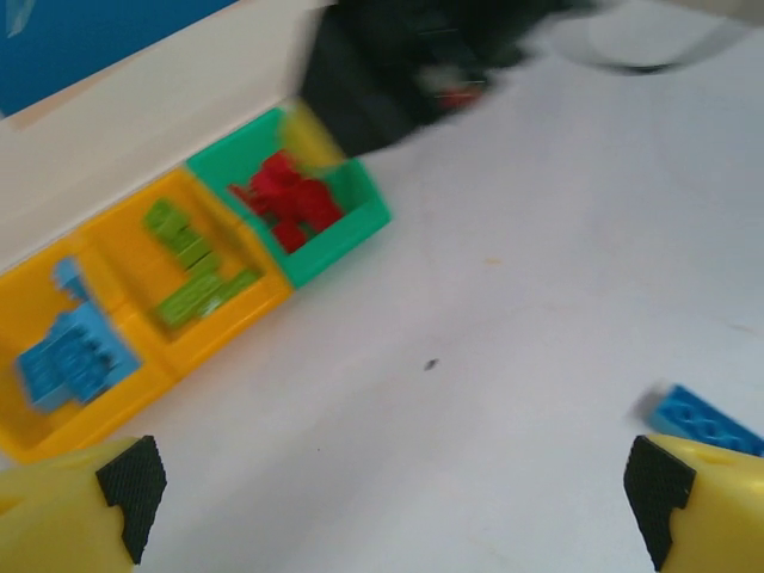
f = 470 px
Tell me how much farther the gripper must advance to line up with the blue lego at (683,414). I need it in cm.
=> 18.2
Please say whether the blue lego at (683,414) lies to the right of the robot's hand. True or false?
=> True.
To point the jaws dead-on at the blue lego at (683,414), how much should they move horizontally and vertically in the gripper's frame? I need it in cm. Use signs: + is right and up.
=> (20.4, -14.6)
